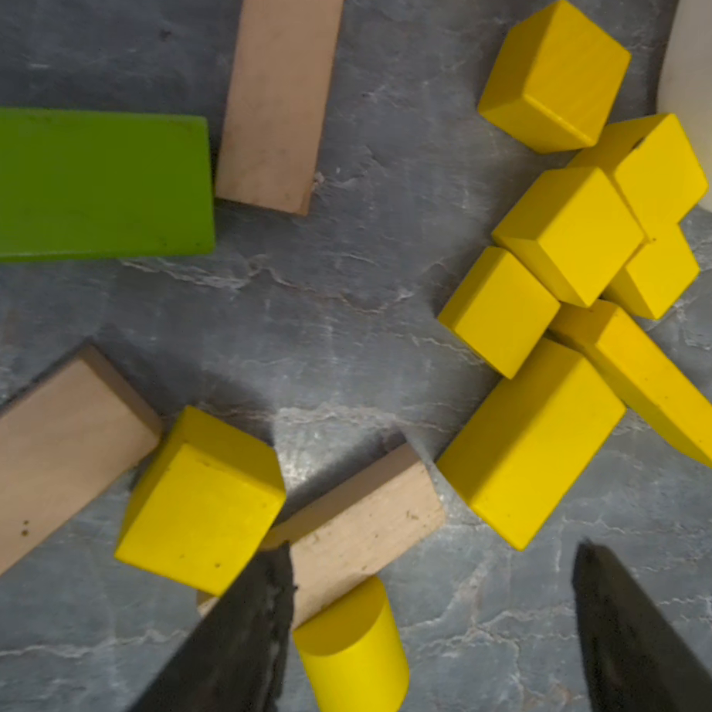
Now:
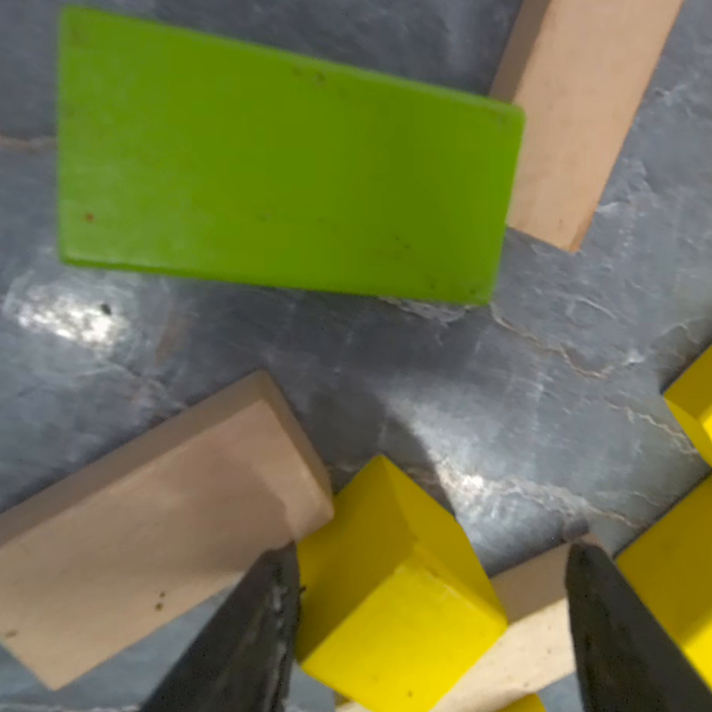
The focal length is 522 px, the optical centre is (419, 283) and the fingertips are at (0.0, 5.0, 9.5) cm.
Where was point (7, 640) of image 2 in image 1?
out of view
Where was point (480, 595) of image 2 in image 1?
[255, 476]
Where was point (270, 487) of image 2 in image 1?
[97, 425]
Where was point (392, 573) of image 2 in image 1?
[169, 468]
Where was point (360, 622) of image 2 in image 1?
[155, 512]
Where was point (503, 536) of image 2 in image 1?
[330, 455]
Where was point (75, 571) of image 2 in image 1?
out of view
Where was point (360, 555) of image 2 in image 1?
[159, 465]
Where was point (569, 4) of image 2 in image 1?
[249, 45]
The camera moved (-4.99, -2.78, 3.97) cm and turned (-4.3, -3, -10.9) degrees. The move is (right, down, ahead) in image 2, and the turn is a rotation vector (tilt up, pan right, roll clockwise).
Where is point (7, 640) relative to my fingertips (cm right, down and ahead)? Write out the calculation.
In image 1: out of view, so can't triangulate
Depth by eye ≈ 9.2 cm
Right of the camera ≈ -7.3 cm
Down from the camera ≈ 5.9 cm
Offset = (right, down, depth) − fingertips = (-7.3, 5.9, 9.2) − (0.0, 5.0, 9.5) = (-7.3, 0.9, -0.3) cm
Would closing now pinch that exact spot? no
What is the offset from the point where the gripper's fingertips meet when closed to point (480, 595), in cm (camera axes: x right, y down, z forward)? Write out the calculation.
In image 1: (255, 476)
Lens distortion: small
Corrected for the turn = (255, 476) rotated by (4.3, 3, 10.9) degrees = (259, 400)
Disparity in x = 259 − 480 = -221 px
Pixels from centre = 259 − 419 = -160 px
Depth = (focal length × move right − pixels from centre × move ahead) / disparity = (522 × (-4.99) − (-160) × 3.97) / (-221) = (-2604.78 − (-635.2)) / (-221) = -1969.58 / (-221) = 8.9 cm
Right of the camera ≈ 1.0 cm
Down from the camera ≈ 5.0 cm
Offset = (right, down, depth) − fingertips = (1.0, 5.0, 8.9) − (0.0, 5.0, 9.5) = (1.0, 0.0, -0.6) cm
Would closing now pinch that exact spot? yes
